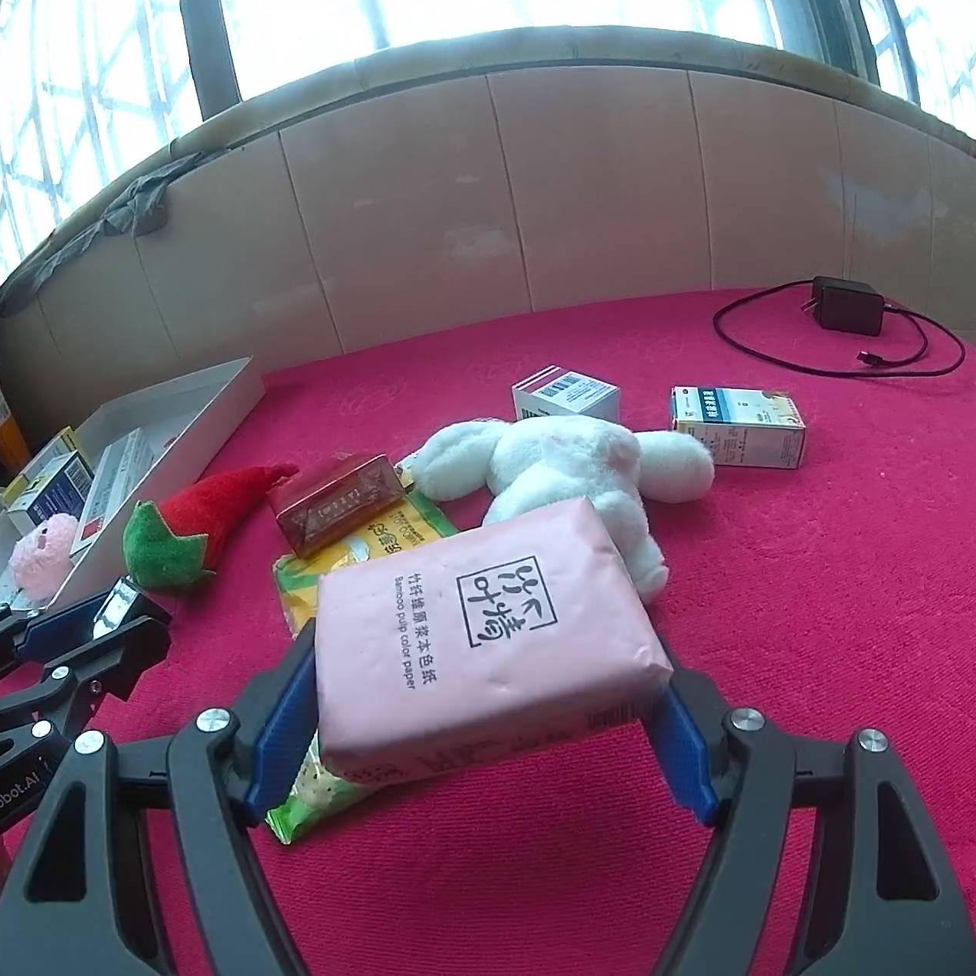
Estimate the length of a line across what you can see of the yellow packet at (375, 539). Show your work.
True size ≈ 7.2 cm
Opposite edges: (281, 600), (433, 503)
Size in pixels = √((433 − 281)² + (600 − 503)²) = 180 px
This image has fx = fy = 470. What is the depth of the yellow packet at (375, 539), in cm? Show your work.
Distance = focal length × true size ÷ size in pixels = 470 × 7.2 ÷ 180 = 18.8 cm
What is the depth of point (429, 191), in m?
0.363
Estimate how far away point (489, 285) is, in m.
0.422
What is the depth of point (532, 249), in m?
0.401
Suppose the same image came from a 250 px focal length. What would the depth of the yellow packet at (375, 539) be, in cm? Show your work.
Distance = focal length × true size ÷ size in pixels = 250 × 7.2 ÷ 180 = 10.0 cm
